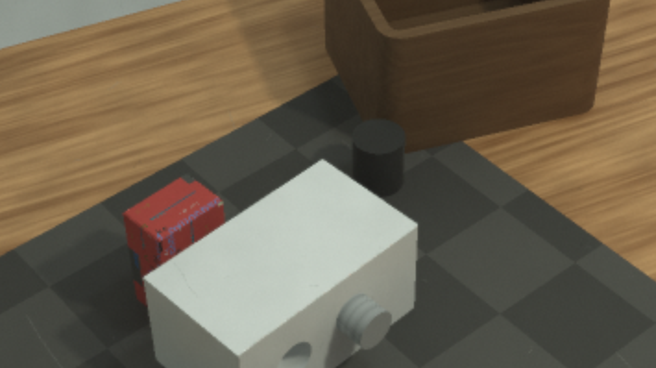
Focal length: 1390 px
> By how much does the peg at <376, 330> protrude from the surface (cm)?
approx. 1.6 centimeters
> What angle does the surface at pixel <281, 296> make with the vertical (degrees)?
approx. 90°
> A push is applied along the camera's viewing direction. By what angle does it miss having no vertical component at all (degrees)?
approx. 43°
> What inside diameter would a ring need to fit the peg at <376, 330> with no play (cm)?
approx. 2.0 centimeters
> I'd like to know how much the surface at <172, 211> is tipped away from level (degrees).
approx. 0°
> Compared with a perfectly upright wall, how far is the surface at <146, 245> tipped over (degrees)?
approx. 1°
